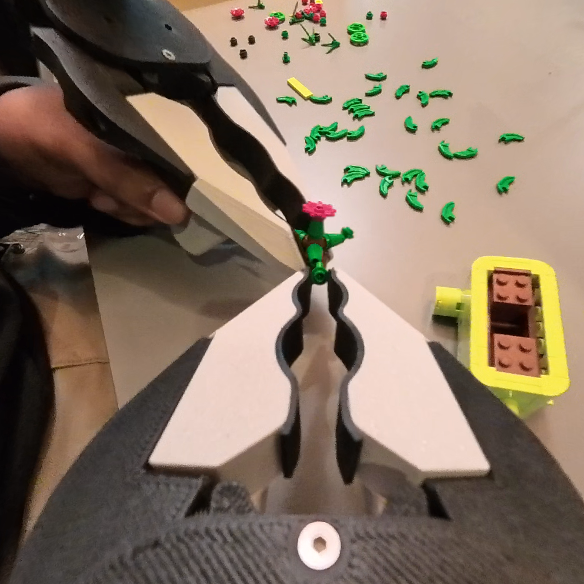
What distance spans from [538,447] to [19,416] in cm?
22.4

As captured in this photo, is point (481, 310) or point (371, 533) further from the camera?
point (481, 310)

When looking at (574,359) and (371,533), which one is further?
(574,359)

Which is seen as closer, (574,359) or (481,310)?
(481,310)

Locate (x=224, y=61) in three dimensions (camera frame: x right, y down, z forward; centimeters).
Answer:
(-3.4, -12.3, 19.6)

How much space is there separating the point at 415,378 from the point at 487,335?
0.08 m

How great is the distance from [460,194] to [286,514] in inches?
8.75

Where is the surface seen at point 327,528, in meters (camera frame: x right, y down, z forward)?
(0.006, 0.035, 0.051)

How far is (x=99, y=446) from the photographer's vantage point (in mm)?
70

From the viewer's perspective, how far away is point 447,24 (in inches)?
14.18

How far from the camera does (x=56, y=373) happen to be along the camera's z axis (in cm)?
21.9

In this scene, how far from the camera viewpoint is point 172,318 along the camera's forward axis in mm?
210

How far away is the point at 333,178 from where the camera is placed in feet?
0.84

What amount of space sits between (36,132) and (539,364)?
253 millimetres

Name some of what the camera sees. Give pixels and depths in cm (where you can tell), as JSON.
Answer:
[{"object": "small green stud", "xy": [318, 275]}, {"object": "thin yellow tile", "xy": [299, 87], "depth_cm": 31.6}]

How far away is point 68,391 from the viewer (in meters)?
0.21

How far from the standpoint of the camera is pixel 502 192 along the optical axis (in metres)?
0.23

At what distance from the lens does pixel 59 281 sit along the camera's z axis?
0.838 ft
